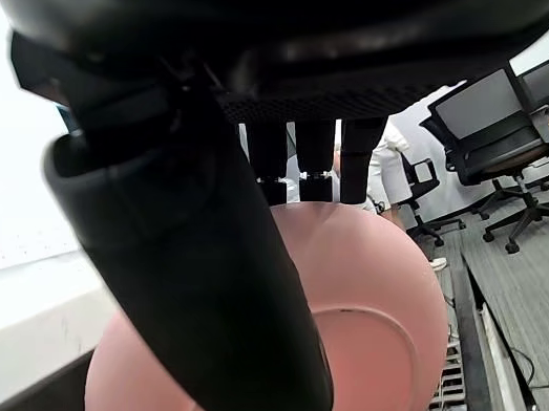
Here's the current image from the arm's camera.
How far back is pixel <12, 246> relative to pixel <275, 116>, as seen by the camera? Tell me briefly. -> 0.608 m, approximately.
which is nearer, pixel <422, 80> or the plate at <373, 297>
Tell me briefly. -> Pixel <422, 80> is in front.
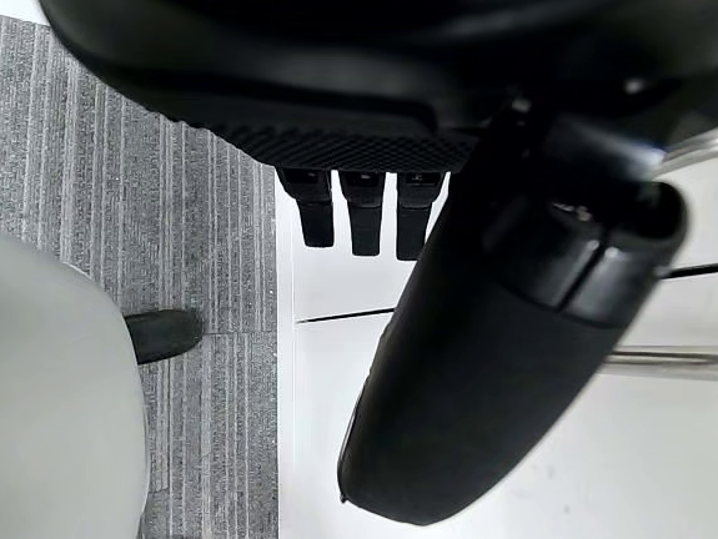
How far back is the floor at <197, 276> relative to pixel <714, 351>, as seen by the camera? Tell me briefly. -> 0.480 m, approximately.
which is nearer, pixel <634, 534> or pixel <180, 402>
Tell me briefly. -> Pixel <634, 534> is in front.
